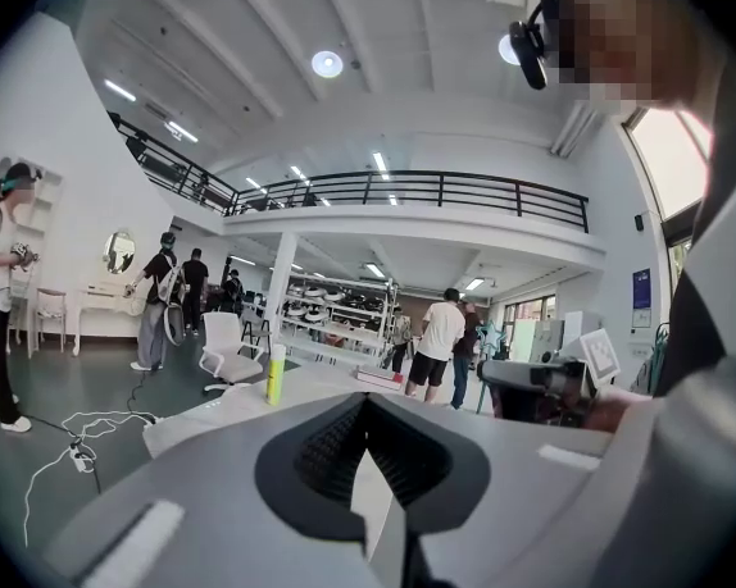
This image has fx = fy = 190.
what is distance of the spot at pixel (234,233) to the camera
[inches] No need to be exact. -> Around 157in.
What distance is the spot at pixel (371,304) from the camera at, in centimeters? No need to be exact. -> Around 302cm.
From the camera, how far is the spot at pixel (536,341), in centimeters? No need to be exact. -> Around 295cm.
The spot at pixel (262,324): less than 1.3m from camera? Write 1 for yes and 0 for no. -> 0
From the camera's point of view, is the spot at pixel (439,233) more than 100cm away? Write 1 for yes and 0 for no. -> 1
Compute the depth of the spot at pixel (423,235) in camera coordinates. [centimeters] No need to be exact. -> Around 264cm.
